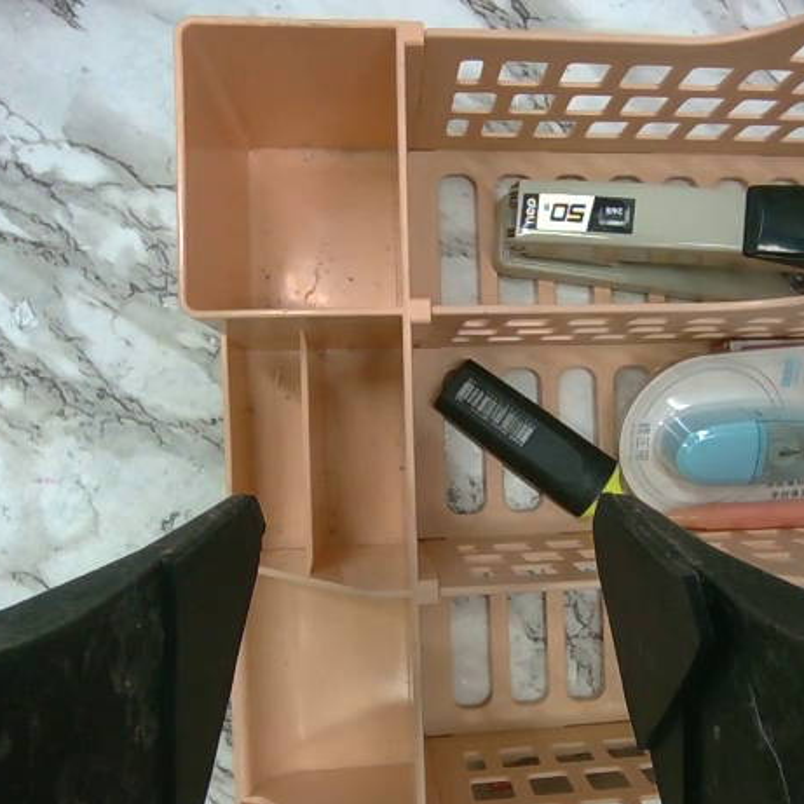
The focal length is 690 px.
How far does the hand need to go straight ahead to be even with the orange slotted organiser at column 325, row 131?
172 millimetres
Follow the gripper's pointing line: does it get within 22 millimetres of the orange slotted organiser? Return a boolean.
false
